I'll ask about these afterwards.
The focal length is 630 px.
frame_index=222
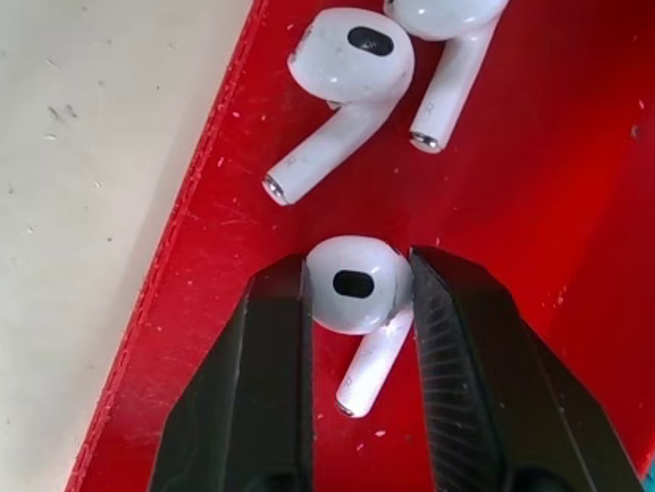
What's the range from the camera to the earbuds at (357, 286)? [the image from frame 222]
Roughly 9.8 centimeters from the viewpoint.
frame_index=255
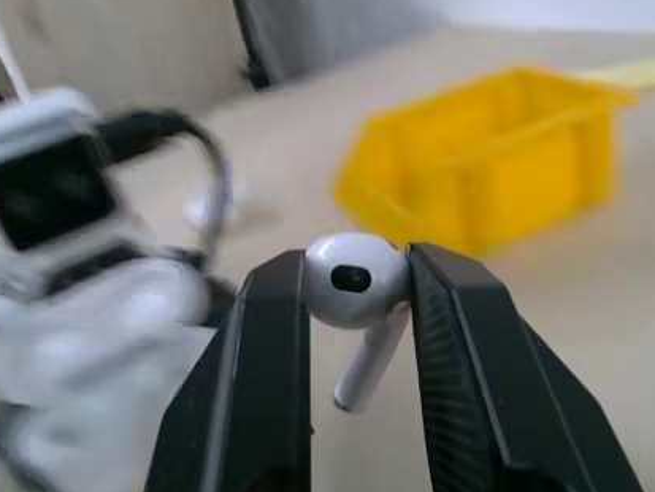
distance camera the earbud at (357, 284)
Roughly 9.8 centimeters.
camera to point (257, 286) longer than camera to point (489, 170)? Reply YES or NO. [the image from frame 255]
NO.
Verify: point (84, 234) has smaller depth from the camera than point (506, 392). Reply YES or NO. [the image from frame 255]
NO.
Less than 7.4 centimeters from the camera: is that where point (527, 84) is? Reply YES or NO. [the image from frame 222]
NO.
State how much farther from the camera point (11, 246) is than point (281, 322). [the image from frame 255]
Around 13.7 centimeters, I think.
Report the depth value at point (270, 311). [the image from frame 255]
It's 7.5 centimeters away.
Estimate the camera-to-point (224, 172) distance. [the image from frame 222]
11.3 centimeters, roughly.
